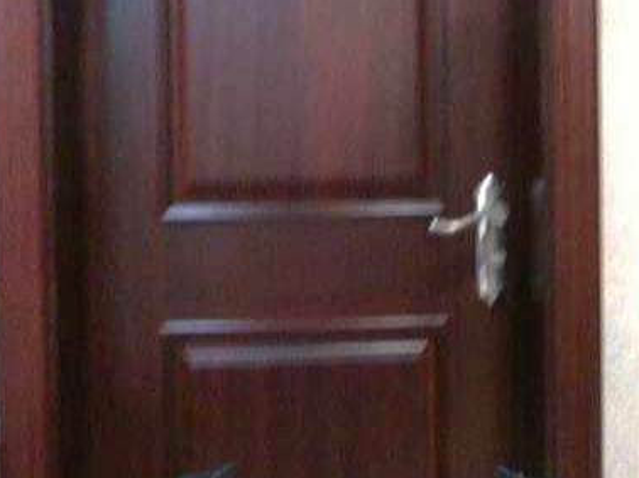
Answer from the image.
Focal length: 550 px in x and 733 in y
Relative to the camera, the point at <453, 233> sits at a depth of 35.5 in.
The estimated depth of the point at <114, 399> from the camera is 34.9 in.
The scene depth at the point at <411, 249> is 35.6 in.
Comparing the point at <349, 68> and the point at <49, 306>, the smaller distance from the camera belongs to the point at <49, 306>.
From where the picture was taken, the point at <333, 412> is about 35.0 in away.
The scene depth at the point at <602, 178> is 31.9 in.
